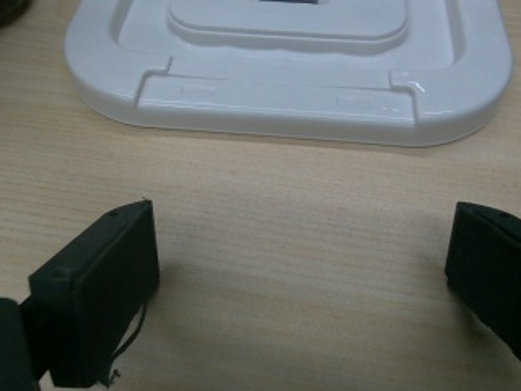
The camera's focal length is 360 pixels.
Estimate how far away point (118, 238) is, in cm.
6.6
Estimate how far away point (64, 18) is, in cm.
16.2
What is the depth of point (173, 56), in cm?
13.2
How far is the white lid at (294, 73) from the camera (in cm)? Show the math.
Real size ~ 15.6 cm
Endpoints: (72, 73), (510, 73)
Size in the image = 510 - 72 = 438 px
Distance = focal length * real size / size in the image = 360 * 15.6 / 438 = 12.8 cm
